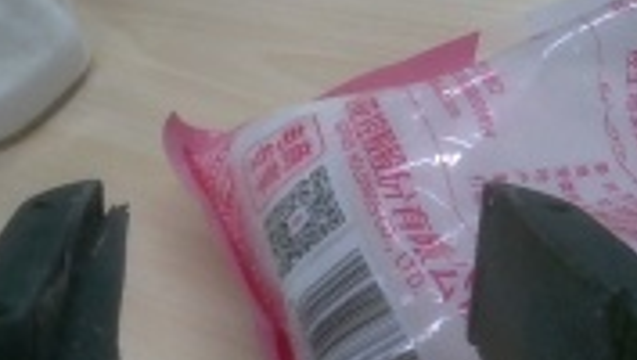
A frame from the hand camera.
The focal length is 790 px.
the bag located at 577,163 z distance from camera - 177 mm
point 106,340 z distance from camera - 82 mm
point 581,347 z distance from camera - 80 mm
point 541,358 z distance from camera - 87 mm
